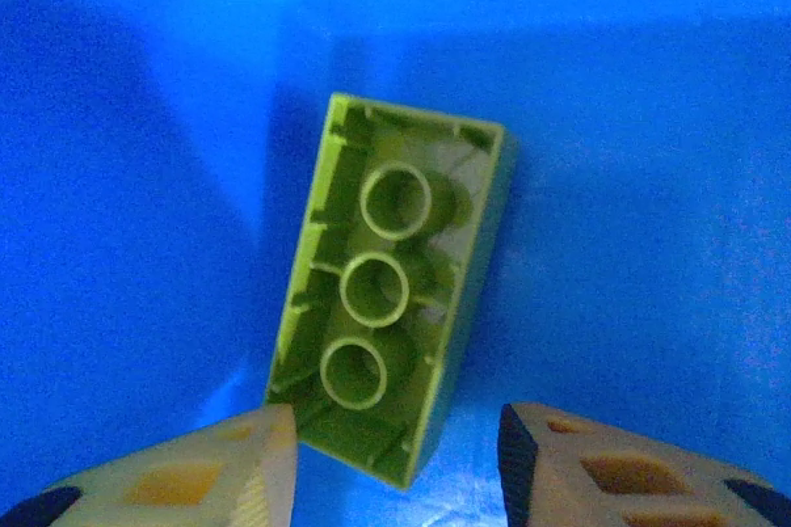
the blue tray @ (659, 185) ahead of fingertips along the gripper's axis:
2.2 cm.
the lime brick @ (388, 289) distance from viewpoint:
11.2 cm.
offset from gripper axis to the lime brick @ (388, 289):
0.2 cm to the left, 1.3 cm up.
Image-frame vertical shift to point the fingers at the blue tray @ (659, 185):
Up.
